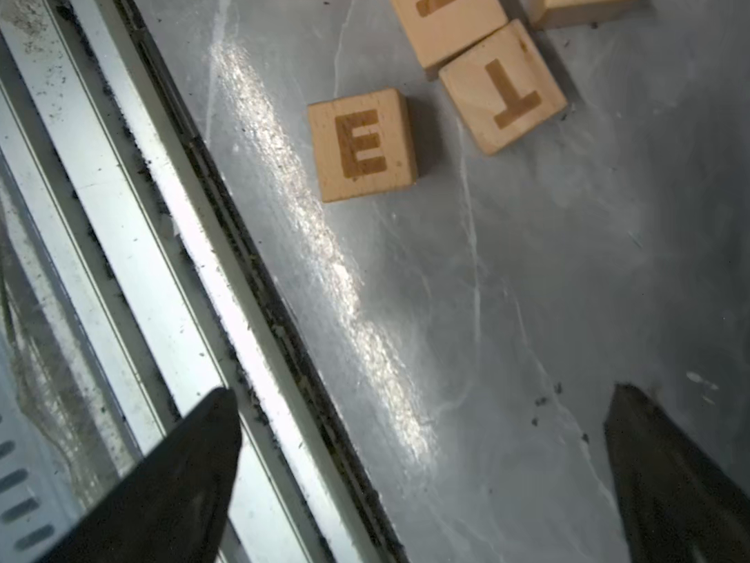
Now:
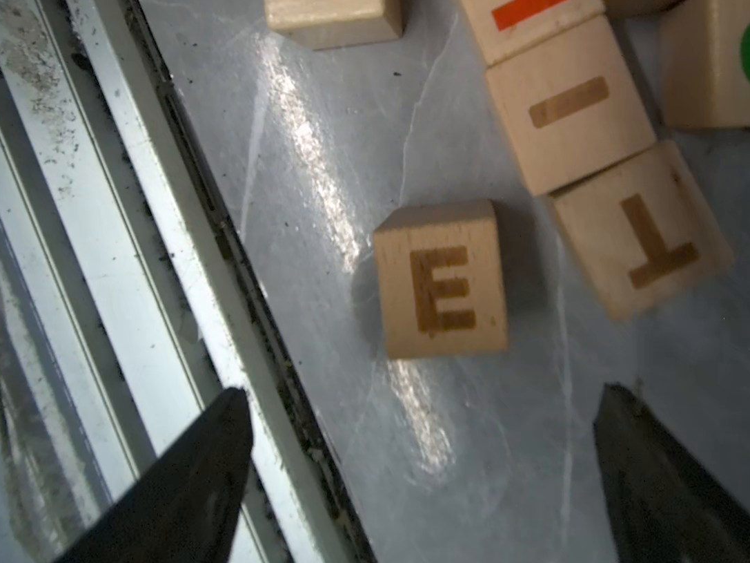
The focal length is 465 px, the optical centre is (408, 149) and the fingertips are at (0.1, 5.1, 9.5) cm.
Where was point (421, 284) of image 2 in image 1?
[344, 142]
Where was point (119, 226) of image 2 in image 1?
[102, 143]
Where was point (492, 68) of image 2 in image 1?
out of view
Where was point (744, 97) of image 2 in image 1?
out of view
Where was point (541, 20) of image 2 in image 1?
out of view
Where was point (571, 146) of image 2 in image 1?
[448, 28]
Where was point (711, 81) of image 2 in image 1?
out of view
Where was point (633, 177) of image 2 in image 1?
[492, 47]
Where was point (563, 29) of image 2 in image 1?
out of view
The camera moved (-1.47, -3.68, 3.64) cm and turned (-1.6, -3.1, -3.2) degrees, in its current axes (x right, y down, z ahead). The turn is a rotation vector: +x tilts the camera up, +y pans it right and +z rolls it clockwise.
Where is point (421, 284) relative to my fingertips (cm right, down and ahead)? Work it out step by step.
In image 1: (344, 142)
Lens distortion: small
With the camera's turn undone = (344, 142) rotated by (1.6, 3.1, 3.2) degrees = (370, 126)
Parallax in y = 126 − 284 = -158 px
Pixels from centre = 126 − 149 = -23 px
Depth = (focal length × move down − pixels from centre × move ahead) ÷ parallax = (465 × (-3.68) − (-23) × 3.64) ÷ (-158) = (-1711.2 − (-83.72)) ÷ (-158) = -1627.48 ÷ (-158) = 10.3 cm
Right of the camera ≈ 0.3 cm
Down from the camera ≈ 2.8 cm
Offset = (right, down, depth) − fingertips = (0.3, 2.8, 10.3) − (0.1, 5.1, 9.5) = (0.2, -2.3, 0.8) cm
Between the fingers? no
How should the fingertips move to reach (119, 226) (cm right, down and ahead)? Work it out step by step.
In image 1: (102, 143)
Lens distortion: small
With the camera's turn undone = (102, 143) rotated by (1.6, 3.1, 3.2) degrees = (138, 115)
Parallax in y = 115 − 226 = -111 px
Pixels from centre = 115 − 149 = -34 px
Depth = (focal length × move down − pixels from centre × move ahead) ÷ parallax = (465 × (-3.68) − (-34) × 3.64) ÷ (-111) = (-1711.2 − (-123.76)) ÷ (-111) = -1587.44 ÷ (-111) = 14.3 cm
Right of the camera ≈ -9.0 cm
Down from the camera ≈ 2.2 cm
Offset = (right, down, depth) − fingertips = (-9.0, 2.2, 14.3) − (0.1, 5.1, 9.5) = (-9.1, -2.9, 4.8) cm
Between the fingers? no
